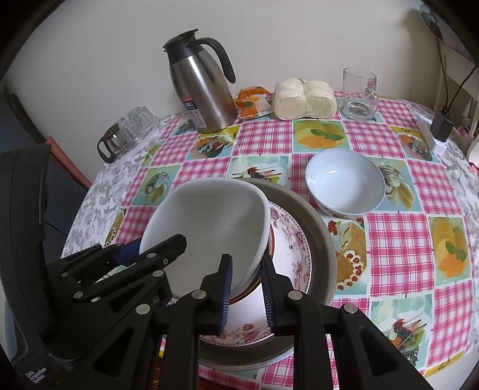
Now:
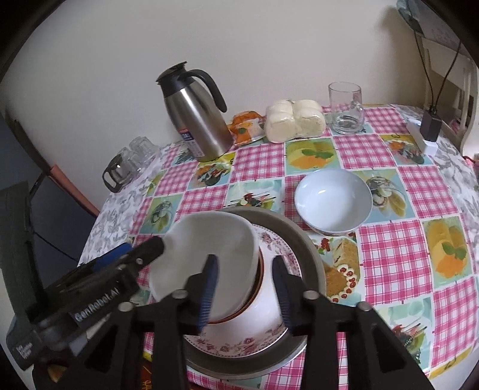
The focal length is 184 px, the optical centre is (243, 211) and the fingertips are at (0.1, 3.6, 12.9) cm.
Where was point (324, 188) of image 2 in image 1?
[336, 169]
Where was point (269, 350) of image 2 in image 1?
[271, 339]
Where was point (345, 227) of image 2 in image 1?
[355, 210]
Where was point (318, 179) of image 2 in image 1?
[329, 158]
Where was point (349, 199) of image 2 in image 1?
[360, 182]
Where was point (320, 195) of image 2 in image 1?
[331, 175]
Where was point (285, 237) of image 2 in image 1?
[294, 214]
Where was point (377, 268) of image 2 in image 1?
[384, 258]
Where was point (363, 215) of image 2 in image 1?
[374, 201]
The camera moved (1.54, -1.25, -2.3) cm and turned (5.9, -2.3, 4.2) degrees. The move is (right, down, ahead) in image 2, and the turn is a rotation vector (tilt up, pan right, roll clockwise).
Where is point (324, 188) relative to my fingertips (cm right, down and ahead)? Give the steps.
In image 1: (336, 169)
Lens distortion: too large to triangulate
Estimated depth ≈ 27.3 cm
Right of the camera ≈ 13.1 cm
Down from the camera ≈ -3.6 cm
Offset = (right, down, depth) − fingertips = (13.1, -3.6, 27.3) − (0.1, 3.6, 12.9) = (13.0, -7.2, 14.4) cm
Between the fingers? no
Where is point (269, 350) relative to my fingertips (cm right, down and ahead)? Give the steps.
In image 1: (271, 339)
Lens distortion: too large to triangulate
Estimated depth ≈ 15.3 cm
Right of the camera ≈ 2.8 cm
Down from the camera ≈ 14.8 cm
Offset = (right, down, depth) − fingertips = (2.8, 14.8, 15.3) − (0.1, 3.6, 12.9) = (2.7, 11.2, 2.4) cm
Between the fingers? no
